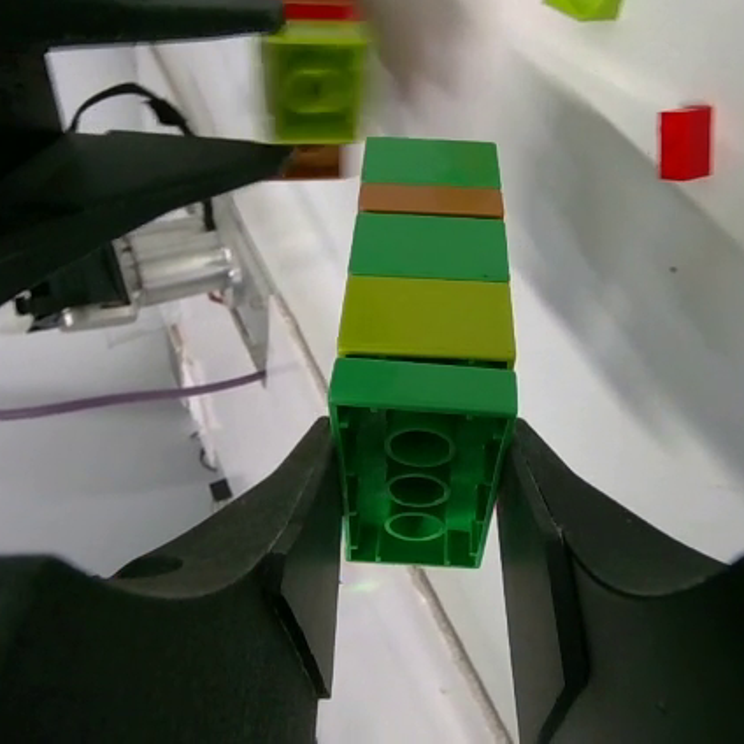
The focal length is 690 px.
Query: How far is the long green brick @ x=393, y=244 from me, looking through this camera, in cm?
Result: 13.6 cm
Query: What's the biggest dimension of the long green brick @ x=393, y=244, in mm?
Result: 30 mm
